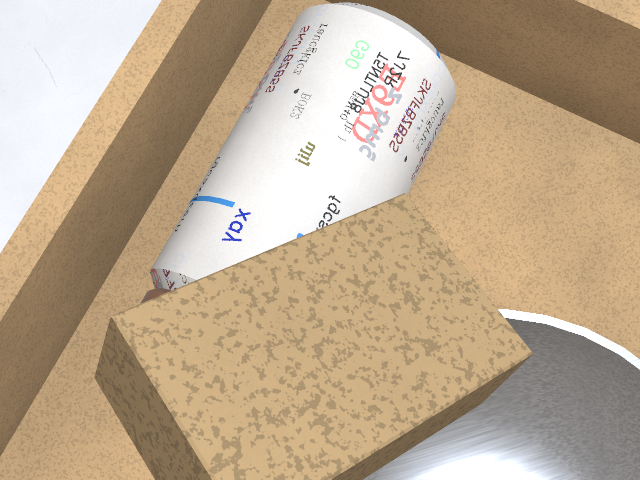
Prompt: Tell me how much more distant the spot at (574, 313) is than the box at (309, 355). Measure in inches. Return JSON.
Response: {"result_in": 4.7}

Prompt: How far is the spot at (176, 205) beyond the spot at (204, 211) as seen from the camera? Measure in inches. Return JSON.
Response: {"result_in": 2.5}

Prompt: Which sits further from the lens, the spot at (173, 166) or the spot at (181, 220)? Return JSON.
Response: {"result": "spot at (173, 166)"}

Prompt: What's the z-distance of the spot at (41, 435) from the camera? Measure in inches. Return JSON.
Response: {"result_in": 13.5}

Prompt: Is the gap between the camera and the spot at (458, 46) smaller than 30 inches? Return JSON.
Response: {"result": true}

